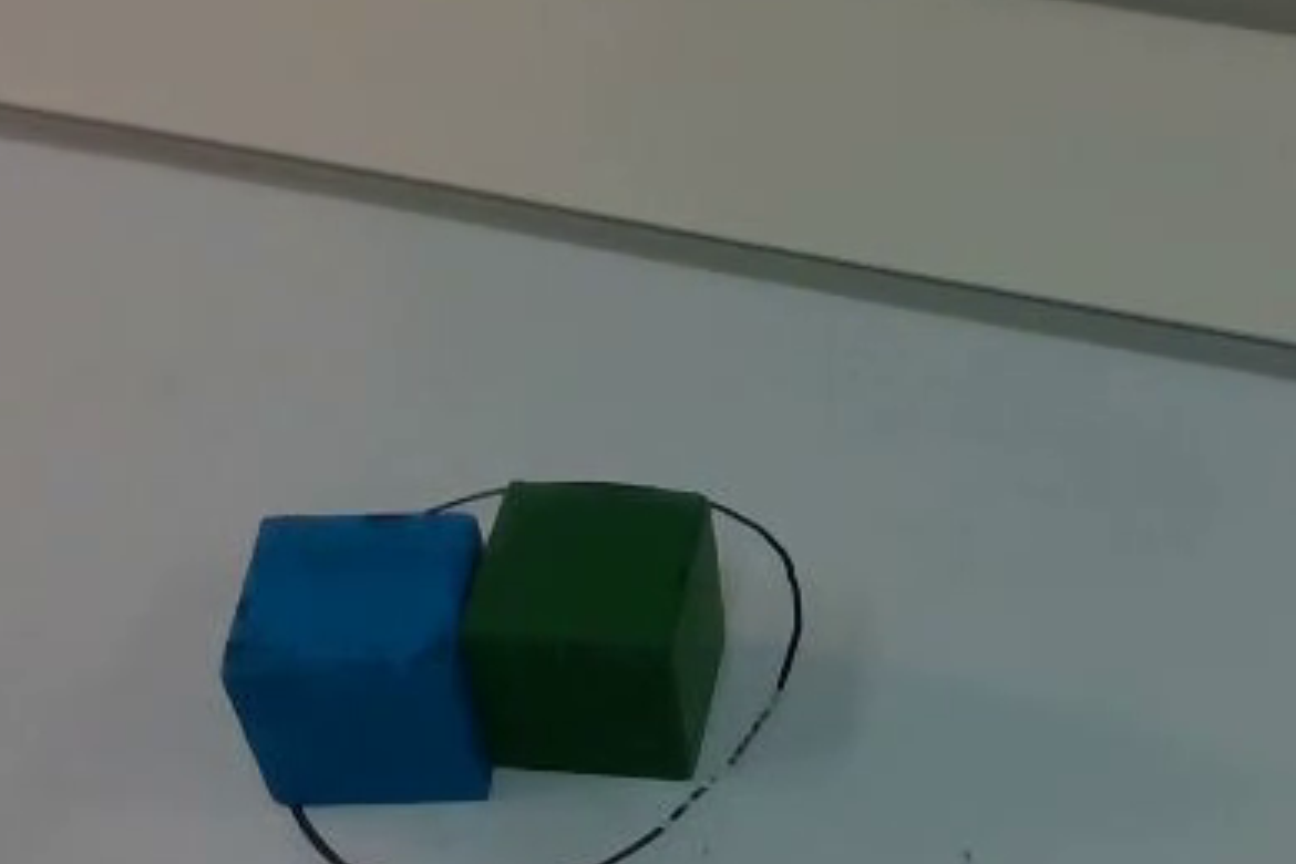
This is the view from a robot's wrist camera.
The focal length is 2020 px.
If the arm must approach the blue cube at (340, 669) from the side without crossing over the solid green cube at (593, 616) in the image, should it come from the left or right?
left
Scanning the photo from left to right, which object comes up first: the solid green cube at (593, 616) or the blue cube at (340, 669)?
the blue cube
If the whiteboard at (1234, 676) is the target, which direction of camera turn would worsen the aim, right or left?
left
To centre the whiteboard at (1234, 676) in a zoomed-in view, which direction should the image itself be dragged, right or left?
left
